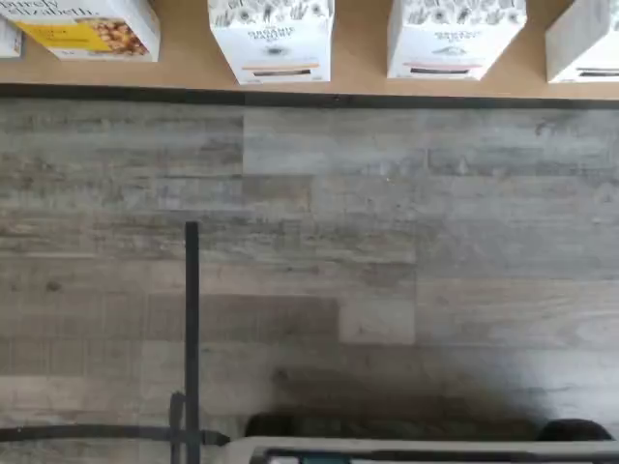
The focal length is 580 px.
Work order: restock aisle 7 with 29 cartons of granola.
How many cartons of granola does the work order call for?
29 cartons
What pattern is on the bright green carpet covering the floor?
There is no green carpet; the floor has greyish-brown wood-look planks.
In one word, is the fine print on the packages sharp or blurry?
Blurry
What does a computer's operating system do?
It manages the hardware and lets other programs run on the computer.
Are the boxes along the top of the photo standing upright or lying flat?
They are standing upright.
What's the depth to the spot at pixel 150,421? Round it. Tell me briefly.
About 32 inches from the camera.
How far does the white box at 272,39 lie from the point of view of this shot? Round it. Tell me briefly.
It's about 24 inches away.
